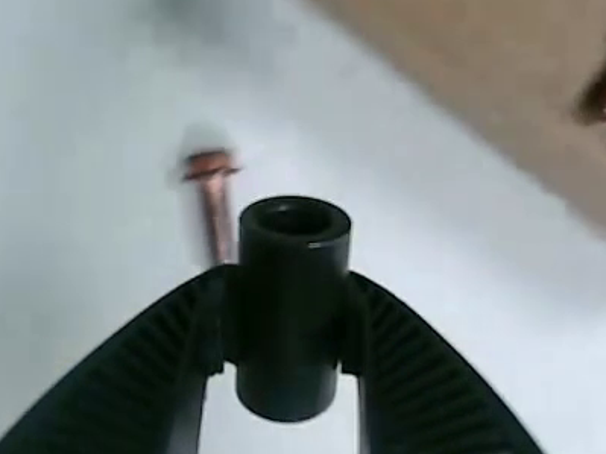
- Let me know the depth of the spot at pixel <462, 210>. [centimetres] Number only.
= 23.6
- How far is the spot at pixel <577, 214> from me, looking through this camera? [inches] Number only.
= 9.2
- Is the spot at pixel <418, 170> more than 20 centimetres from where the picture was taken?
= Yes.
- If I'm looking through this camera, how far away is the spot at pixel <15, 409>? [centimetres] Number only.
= 24.6
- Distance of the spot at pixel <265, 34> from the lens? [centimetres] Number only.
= 23.5
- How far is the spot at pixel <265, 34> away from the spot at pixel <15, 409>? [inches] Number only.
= 6.2
